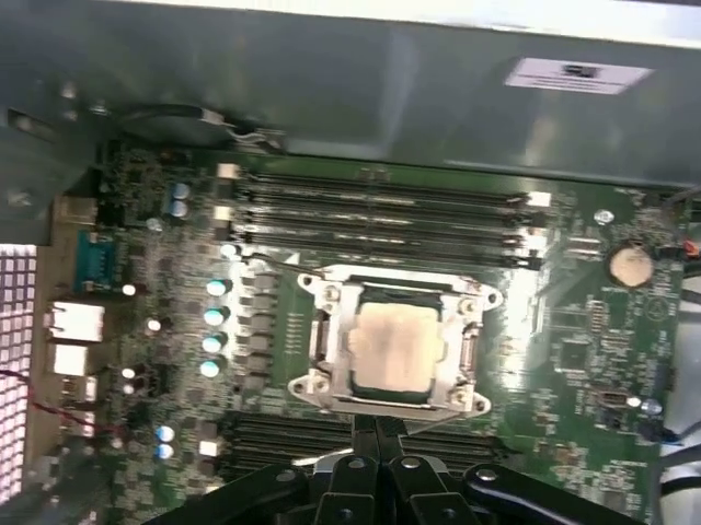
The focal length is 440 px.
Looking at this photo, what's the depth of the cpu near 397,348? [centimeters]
21.8 cm

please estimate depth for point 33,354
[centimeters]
19.3 cm

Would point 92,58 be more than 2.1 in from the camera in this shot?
Yes

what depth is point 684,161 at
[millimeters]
176 mm

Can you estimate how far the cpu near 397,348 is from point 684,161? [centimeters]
14.7 cm

